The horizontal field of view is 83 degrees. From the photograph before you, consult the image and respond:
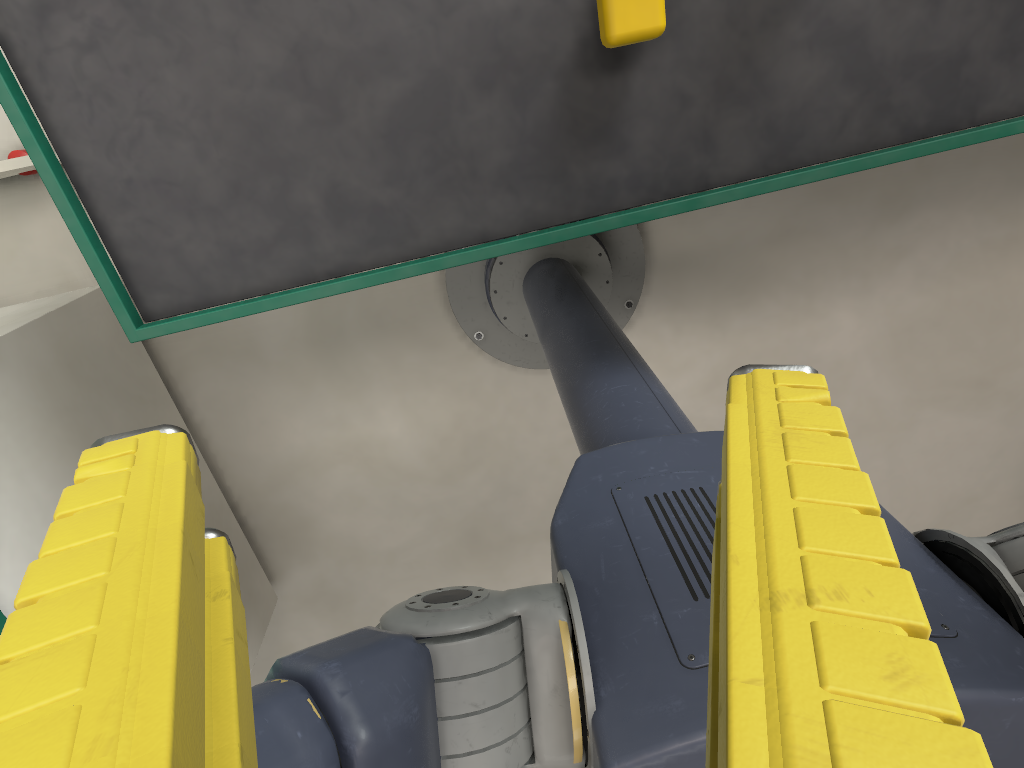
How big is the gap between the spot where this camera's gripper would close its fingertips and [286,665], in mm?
279

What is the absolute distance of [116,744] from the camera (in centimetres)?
6.4

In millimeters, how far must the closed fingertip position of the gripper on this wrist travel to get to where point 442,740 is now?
309

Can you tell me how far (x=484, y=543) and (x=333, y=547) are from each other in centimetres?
50.2

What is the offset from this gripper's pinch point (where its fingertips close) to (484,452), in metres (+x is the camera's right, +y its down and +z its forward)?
(-0.076, 0.194, 1.689)

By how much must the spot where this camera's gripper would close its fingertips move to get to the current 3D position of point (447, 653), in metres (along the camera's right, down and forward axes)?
(-0.032, 0.153, 0.233)

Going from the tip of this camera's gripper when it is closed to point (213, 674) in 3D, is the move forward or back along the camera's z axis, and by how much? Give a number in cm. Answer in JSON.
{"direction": "back", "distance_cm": 3.8}

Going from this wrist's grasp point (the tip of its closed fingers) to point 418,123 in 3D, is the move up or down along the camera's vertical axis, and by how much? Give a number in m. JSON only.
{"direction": "up", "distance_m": 0.300}

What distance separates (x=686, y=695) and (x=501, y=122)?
560mm

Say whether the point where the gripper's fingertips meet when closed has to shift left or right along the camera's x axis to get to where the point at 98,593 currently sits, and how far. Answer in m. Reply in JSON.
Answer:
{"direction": "left", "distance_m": 0.049}

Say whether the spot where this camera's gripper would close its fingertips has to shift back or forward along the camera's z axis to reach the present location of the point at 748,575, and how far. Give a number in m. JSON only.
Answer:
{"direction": "back", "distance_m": 0.066}

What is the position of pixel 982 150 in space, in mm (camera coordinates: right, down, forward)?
(1262, -626, 1566)

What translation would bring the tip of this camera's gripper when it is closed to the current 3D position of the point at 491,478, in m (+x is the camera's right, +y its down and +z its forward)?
(-0.056, 0.283, 1.732)

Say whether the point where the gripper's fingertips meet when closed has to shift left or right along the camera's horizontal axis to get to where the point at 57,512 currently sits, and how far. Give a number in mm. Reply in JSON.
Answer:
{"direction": "left", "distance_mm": 70}

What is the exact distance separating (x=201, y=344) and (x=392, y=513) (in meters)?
0.765

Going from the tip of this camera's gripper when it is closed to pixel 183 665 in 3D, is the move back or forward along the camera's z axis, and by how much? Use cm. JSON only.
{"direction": "back", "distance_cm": 6.8}

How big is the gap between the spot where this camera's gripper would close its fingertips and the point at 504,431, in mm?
1668

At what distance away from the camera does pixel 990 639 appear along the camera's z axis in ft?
1.229

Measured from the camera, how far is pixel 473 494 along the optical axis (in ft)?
6.226

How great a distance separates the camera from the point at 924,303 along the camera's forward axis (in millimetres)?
1745
